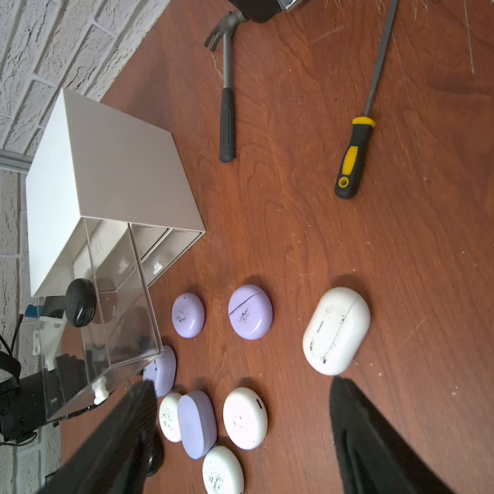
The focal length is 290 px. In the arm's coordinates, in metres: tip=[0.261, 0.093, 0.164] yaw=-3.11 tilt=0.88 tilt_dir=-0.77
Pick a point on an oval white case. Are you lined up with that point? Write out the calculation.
Oval white case: pixel (341, 318)
Going straight down, the gripper lands at: (381, 328)
Error right in the picture ≈ -0.021 m
Error up in the picture ≈ 0.008 m
Picture right, in the arm's axes = (cos(yaw), sin(yaw)) = (cos(-3.11), sin(-3.11)) = (-1.000, -0.032)
Picture up, in the arm's axes = (-sin(yaw), cos(yaw)) = (0.032, -1.000)
Move = error right * picture right + error up * picture up = -0.021 * (-1.000, -0.032) + 0.008 * (0.032, -1.000) = (0.021, -0.007) m
Target = tip + move = (0.261, 0.093) + (0.021, -0.007) = (0.282, 0.086) m
Length of the move = sqrt(0.021^2 + (-0.007)^2) = 0.022 m
Lined up (within 0.02 m)? 0.022 >= 0.02, so no
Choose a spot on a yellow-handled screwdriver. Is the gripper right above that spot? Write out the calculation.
Yellow-handled screwdriver: pixel (347, 185)
Going straight down, the gripper lands at: (381, 328)
Error right in the picture ≈ -0.017 m
Error up in the picture ≈ 0.103 m
Picture right, in the arm's axes = (cos(yaw), sin(yaw)) = (cos(-3.11), sin(-3.11)) = (-1.000, -0.032)
Picture up, in the arm's axes = (-sin(yaw), cos(yaw)) = (0.032, -1.000)
Move = error right * picture right + error up * picture up = -0.017 * (-1.000, -0.032) + 0.103 * (0.032, -1.000) = (0.020, -0.102) m
Target = tip + move = (0.261, 0.093) + (0.020, -0.102) = (0.281, -0.009) m
Length of the move = sqrt(0.020^2 + (-0.102)^2) = 0.104 m
Lined up (within 0.02 m)? 0.104 >= 0.02, so no
